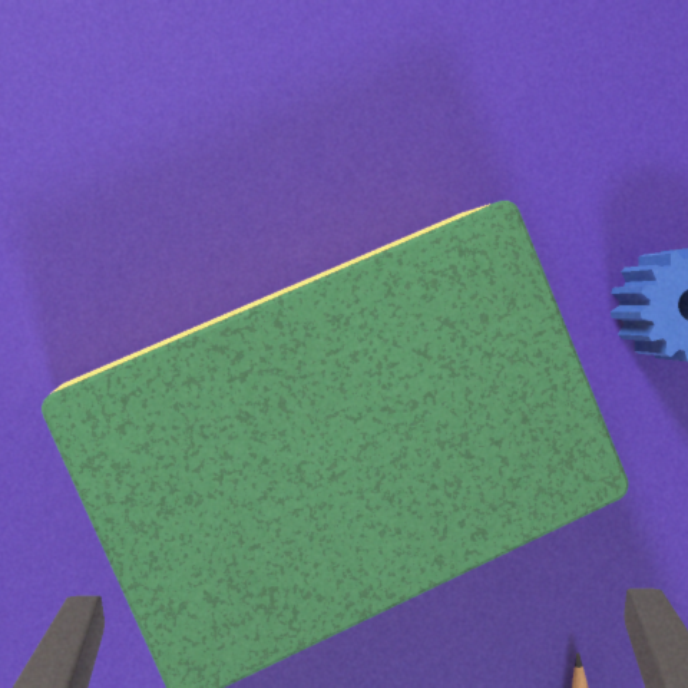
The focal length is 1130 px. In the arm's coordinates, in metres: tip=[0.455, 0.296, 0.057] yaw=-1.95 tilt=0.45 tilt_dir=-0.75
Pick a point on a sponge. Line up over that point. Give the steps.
Sponge: pixel (336, 447)
Where the gripper would land: (272, 473)
Error right in the image ≈ 0.014 m
Error up in the image ≈ 0.005 m
Image right, in the arm's axes = (cos(yaw), sin(yaw)) = (cos(-1.95), sin(-1.95)) = (-0.370, -0.929)
Image up, in the arm's axes = (-sin(yaw), cos(yaw)) = (0.929, -0.370)
Move = error right × image right + error up × image up = 0.014 × (-0.370, -0.929) + 0.005 × (0.929, -0.370) = (-0.001, -0.015) m
New position = tip + move = (0.455, 0.296) + (-0.001, -0.015) = (0.454, 0.281) m
Distance to move = √((-0.001)² + (-0.015)²) = 0.015 m
Already lined up (within 0.02 m)? 0.015 < 0.02, so yes
